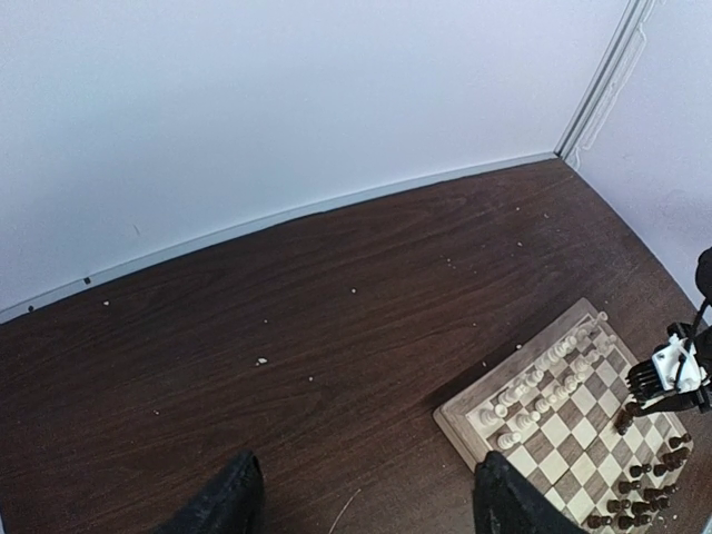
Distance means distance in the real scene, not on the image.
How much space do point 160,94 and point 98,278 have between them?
25.3 cm

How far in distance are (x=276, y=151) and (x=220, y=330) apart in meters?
0.226

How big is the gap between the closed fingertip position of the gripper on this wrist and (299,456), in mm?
272

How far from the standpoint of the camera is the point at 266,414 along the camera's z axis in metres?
0.348

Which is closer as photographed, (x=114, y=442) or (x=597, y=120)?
(x=114, y=442)

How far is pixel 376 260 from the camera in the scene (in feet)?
1.591

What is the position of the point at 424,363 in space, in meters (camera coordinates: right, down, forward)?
(0.065, 0.094, 0.409)

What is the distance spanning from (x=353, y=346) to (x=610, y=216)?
1.988 ft

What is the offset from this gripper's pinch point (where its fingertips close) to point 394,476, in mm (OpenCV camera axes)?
(27, 140, 237)

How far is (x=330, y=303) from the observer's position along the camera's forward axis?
0.437m

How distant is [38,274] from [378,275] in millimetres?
453

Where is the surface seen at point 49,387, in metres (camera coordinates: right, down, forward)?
(-0.358, 0.123, 0.308)

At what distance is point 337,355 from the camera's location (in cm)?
40.0

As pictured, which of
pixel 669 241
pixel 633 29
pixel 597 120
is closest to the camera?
pixel 633 29

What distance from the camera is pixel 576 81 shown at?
614 mm

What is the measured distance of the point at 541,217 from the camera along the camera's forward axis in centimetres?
60.1

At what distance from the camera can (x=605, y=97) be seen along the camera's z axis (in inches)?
25.16

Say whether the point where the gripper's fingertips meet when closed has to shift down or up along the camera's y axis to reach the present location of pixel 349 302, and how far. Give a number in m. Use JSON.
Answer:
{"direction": "up", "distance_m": 0.025}

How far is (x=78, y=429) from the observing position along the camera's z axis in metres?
0.293

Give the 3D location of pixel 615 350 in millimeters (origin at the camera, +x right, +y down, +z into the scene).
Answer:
(340, 98, 427)

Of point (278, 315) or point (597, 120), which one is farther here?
point (597, 120)

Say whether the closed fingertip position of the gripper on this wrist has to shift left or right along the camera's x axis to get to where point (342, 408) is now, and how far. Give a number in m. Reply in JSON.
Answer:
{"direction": "left", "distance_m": 0.025}

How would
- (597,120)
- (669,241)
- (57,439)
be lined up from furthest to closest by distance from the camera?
(597,120) > (669,241) > (57,439)

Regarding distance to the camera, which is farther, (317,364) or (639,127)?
(639,127)

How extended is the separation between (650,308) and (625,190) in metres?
0.309

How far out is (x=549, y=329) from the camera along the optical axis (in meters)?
0.432

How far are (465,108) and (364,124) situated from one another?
0.603 ft
